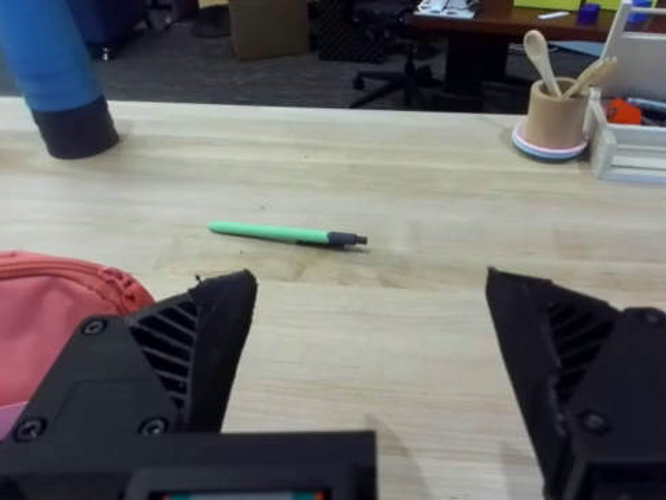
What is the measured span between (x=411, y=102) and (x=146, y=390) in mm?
2588

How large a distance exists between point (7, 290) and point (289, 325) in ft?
0.567

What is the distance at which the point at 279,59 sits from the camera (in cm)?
324.7

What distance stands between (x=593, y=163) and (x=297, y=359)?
0.377 m

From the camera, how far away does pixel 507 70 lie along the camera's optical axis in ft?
8.121

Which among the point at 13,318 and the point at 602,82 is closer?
the point at 13,318

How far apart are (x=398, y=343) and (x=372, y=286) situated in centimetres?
5.9

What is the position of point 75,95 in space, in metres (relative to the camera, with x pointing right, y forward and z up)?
(-0.262, 0.536, 0.159)

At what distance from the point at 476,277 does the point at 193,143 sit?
359mm

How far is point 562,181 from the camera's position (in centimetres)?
50.2

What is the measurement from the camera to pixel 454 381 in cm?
33.1

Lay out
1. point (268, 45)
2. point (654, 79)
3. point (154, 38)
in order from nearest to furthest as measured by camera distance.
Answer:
point (654, 79) < point (268, 45) < point (154, 38)

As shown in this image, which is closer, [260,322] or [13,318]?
[13,318]

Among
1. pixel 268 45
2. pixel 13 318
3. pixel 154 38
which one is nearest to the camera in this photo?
pixel 13 318

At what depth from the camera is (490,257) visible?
16.54 inches

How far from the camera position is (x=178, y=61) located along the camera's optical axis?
3267 mm

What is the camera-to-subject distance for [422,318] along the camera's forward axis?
1.225 ft

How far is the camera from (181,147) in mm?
583

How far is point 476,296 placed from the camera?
388 mm

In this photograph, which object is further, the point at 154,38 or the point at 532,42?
the point at 154,38

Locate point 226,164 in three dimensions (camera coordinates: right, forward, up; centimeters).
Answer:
(-11.3, 55.0, 9.1)

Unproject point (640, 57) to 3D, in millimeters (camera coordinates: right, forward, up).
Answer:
(317, 499, 199)

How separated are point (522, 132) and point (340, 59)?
2.808 m
